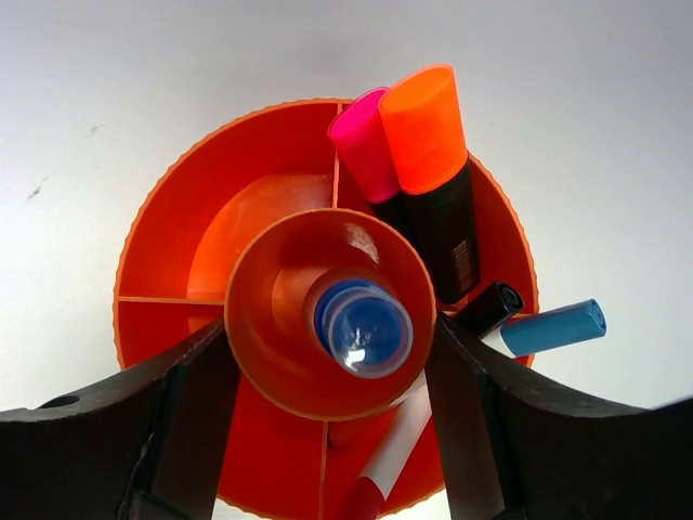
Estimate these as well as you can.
(1) i need the depth for point [244, 157]
(Unit: centimetres) Return JSON.
Solution: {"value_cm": 16.8}
(2) i need the depth for point [499, 317]
(Unit: centimetres) Return JSON.
Solution: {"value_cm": 13.7}
(3) i need the depth for point [584, 206]
(Unit: centimetres) Return JSON.
Solution: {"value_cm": 26.8}
(4) i need the depth for point [238, 206]
(Unit: centimetres) Return JSON.
Solution: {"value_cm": 17.9}
(5) i need the depth for point [140, 49]
(Unit: centimetres) Return JSON.
Solution: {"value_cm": 23.7}
